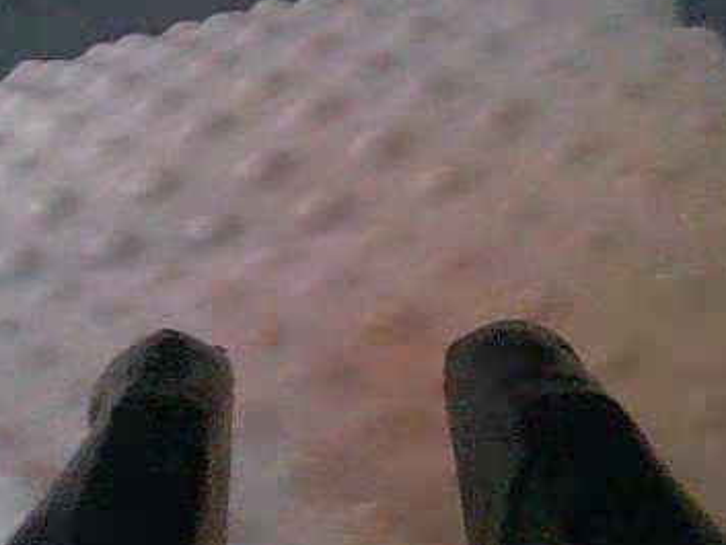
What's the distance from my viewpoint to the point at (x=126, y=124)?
184 mm
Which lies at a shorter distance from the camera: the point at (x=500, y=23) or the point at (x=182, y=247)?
the point at (x=182, y=247)
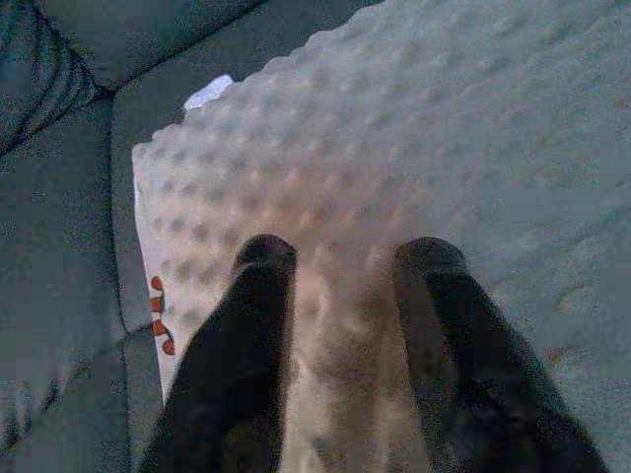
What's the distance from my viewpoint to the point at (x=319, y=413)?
101 mm
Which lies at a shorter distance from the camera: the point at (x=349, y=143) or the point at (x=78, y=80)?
the point at (x=349, y=143)
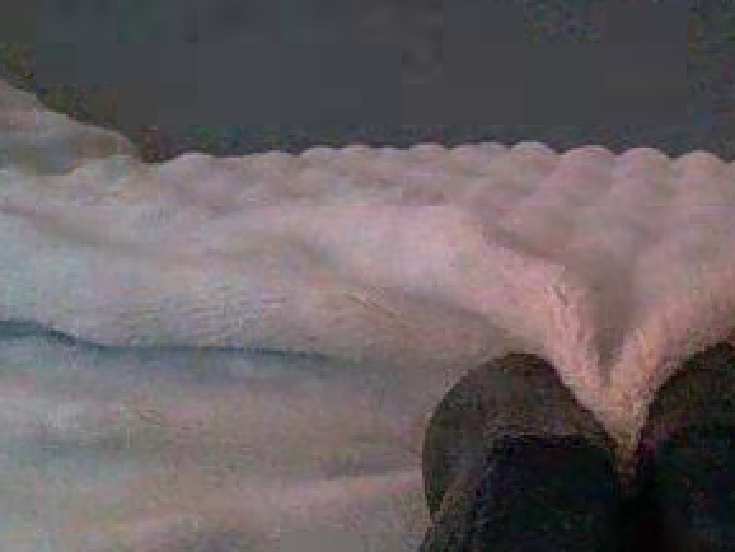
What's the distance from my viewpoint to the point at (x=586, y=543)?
64 mm
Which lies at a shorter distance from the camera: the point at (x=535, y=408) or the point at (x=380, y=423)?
the point at (x=535, y=408)
